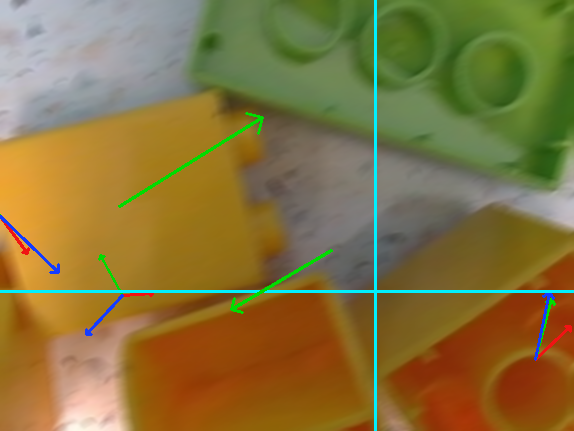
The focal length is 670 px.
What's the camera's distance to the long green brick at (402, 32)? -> ~11.4cm
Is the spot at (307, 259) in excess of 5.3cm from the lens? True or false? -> true
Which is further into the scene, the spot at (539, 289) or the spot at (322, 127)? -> the spot at (322, 127)
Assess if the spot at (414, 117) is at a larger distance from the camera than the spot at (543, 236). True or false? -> true
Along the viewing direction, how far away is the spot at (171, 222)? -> ~10.5cm
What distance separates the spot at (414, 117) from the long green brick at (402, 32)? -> ~1.6cm
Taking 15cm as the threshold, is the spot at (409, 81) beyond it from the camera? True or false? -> false
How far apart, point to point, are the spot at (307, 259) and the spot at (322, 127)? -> ~2.4cm
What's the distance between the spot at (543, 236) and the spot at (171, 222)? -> ~5.6cm
